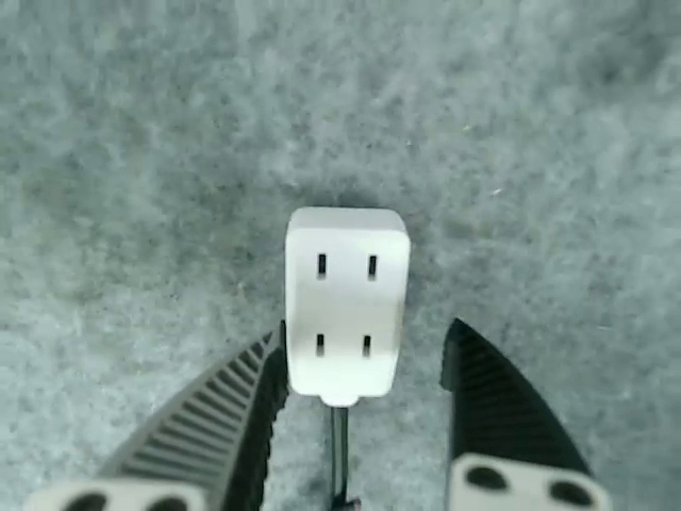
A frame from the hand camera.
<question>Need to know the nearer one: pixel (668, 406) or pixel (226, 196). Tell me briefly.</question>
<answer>Pixel (226, 196) is in front.</answer>
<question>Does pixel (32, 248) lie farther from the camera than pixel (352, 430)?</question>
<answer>No</answer>
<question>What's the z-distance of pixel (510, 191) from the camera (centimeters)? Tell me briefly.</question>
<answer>Pixel (510, 191) sits about 13.8 centimeters away.</answer>
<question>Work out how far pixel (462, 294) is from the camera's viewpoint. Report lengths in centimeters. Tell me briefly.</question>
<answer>Around 15.2 centimeters.</answer>
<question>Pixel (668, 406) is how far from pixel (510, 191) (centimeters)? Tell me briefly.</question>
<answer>It's about 10.0 centimeters.</answer>
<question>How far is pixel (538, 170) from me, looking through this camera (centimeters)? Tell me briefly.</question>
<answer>Pixel (538, 170) sits about 13.6 centimeters away.</answer>
